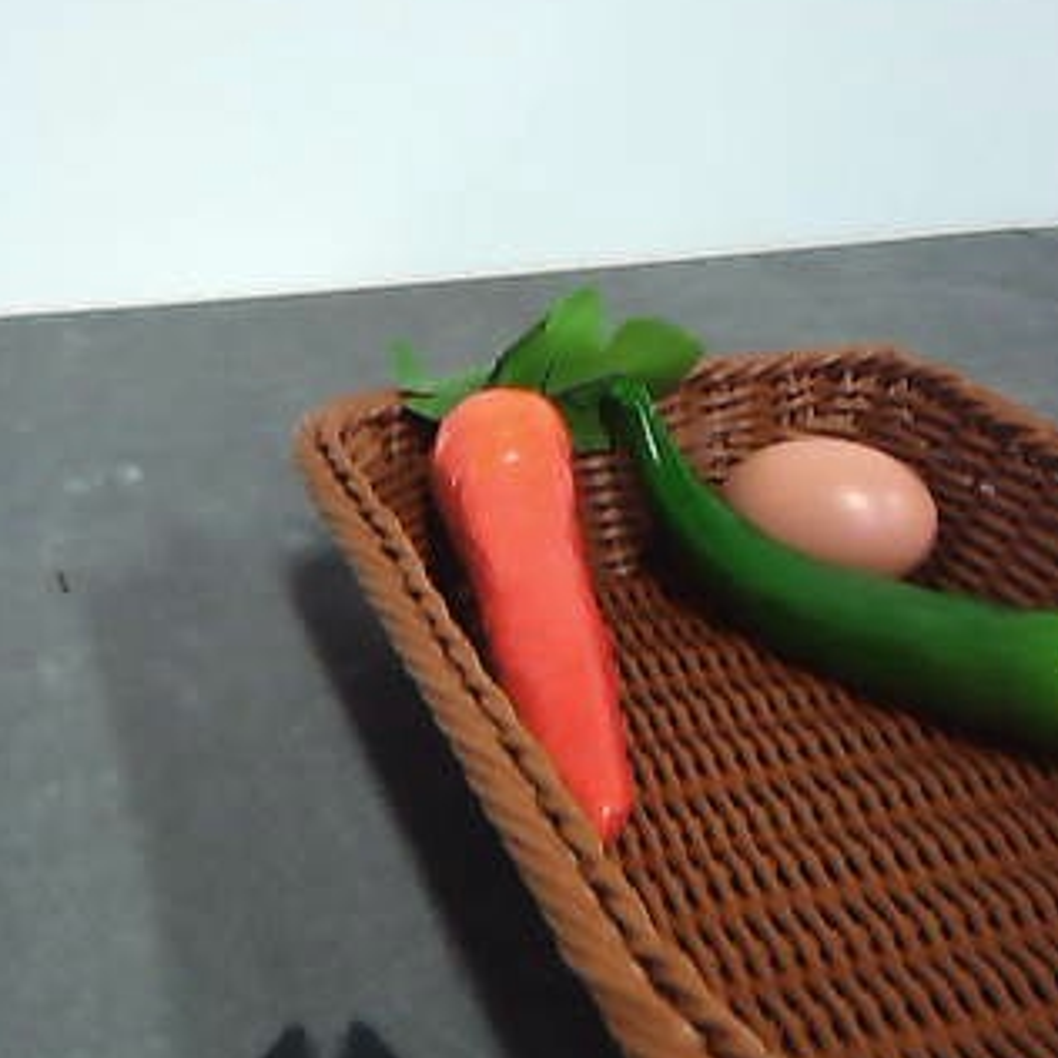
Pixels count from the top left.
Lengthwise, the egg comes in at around 55 mm.
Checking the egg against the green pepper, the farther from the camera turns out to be the egg.
